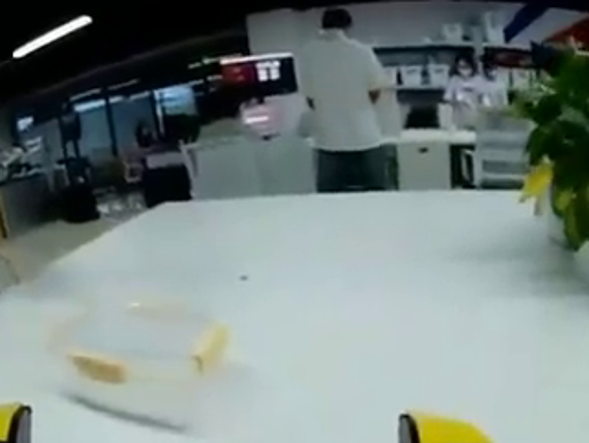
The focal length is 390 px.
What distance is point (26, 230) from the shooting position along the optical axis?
4231mm

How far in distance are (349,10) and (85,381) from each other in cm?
570.8

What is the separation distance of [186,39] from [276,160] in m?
4.395

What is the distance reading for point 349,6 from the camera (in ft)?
16.237

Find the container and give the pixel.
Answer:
(142,355)

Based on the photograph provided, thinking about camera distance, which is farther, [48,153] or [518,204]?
[48,153]

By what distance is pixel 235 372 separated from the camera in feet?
1.268

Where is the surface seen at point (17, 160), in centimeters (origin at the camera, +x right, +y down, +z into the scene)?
(-380.0, -93.0, 439.7)

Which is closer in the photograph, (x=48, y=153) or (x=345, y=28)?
(x=345, y=28)

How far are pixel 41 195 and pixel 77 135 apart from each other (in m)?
1.004

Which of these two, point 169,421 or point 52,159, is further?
point 52,159

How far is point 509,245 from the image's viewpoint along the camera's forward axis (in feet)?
2.183

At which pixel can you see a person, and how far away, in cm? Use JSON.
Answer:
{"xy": [342, 109], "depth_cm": 244.8}

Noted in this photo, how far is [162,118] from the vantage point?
16.308ft

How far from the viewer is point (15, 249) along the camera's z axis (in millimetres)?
3601

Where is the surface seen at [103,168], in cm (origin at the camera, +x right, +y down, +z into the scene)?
(-251.8, -75.0, 473.7)

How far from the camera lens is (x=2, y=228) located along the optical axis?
3956mm

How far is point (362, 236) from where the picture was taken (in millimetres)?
782

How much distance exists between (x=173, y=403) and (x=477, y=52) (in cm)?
578.4
